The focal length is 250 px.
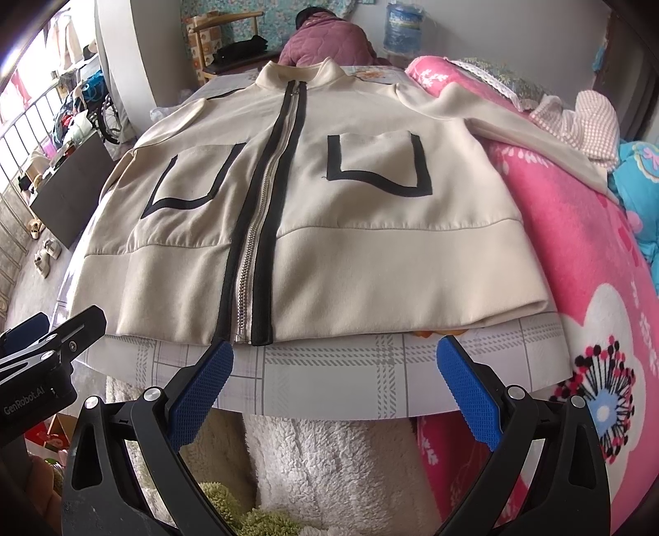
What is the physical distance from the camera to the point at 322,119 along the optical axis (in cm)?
30.8

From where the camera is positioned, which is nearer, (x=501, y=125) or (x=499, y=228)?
(x=499, y=228)

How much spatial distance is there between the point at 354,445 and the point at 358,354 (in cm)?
6.7

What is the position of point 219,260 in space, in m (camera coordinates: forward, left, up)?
(0.184, 0.092, 0.008)

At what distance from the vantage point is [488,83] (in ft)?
1.407

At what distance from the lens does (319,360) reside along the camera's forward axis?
0.540 feet

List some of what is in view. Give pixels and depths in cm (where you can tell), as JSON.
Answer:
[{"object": "pink floral blanket", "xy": [577, 256]}, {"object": "black-edged zipper", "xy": [260, 215], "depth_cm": 20.9}]

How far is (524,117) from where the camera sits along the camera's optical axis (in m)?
0.361

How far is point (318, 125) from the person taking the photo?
0.982 ft

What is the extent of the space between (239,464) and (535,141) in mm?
580

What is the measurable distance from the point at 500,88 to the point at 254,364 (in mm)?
732

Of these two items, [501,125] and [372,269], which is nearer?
[372,269]

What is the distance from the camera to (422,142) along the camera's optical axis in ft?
0.872

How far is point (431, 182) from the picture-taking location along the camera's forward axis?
230 mm

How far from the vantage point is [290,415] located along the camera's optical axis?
14.6 cm

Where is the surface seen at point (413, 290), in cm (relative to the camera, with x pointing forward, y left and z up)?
(17.5, -5.5, -1.4)

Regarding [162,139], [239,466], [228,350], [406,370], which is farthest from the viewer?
[162,139]

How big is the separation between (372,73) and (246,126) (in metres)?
0.406
